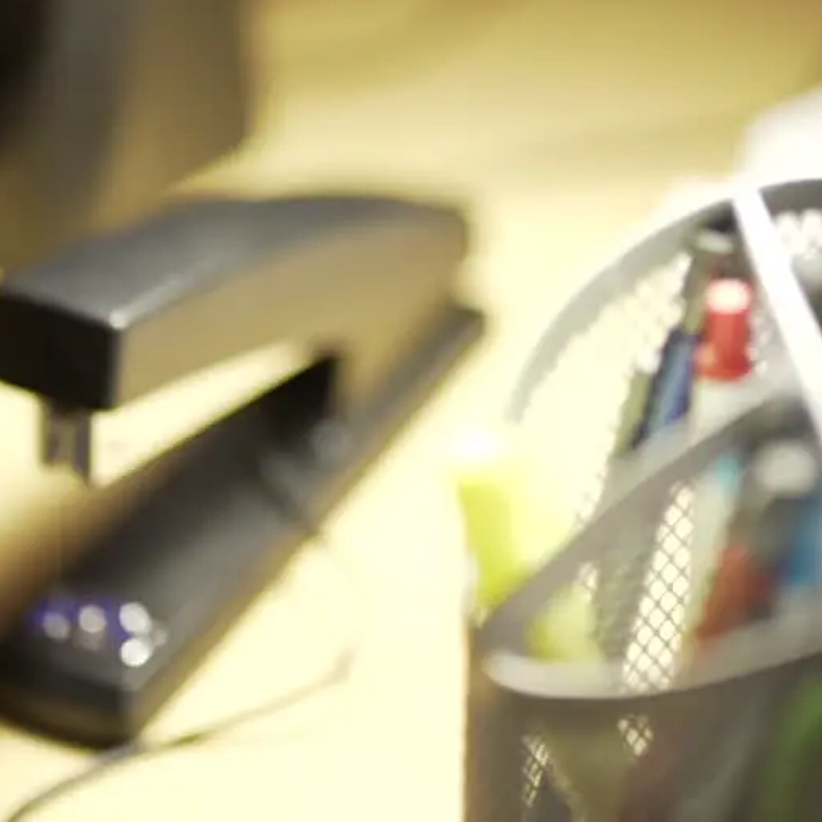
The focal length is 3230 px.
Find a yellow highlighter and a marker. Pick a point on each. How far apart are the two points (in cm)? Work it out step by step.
Yellow highlighter: pixel (563, 625), depth ~ 55.9 cm
Marker: pixel (709, 414), depth ~ 59.3 cm
Offset across the image ~ 4.4 cm
Depth offset = 59.3 - 55.9 = 3.4 cm
Straight-line distance = sqrt(offset across the image**2 + depth offset**2) = sqrt(4.4**2 + 3.4**2) = 5.6 cm
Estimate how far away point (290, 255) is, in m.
0.730
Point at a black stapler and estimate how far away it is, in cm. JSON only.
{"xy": [229, 463], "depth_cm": 75.8}
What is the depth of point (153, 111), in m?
0.843
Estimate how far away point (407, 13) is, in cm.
100.2
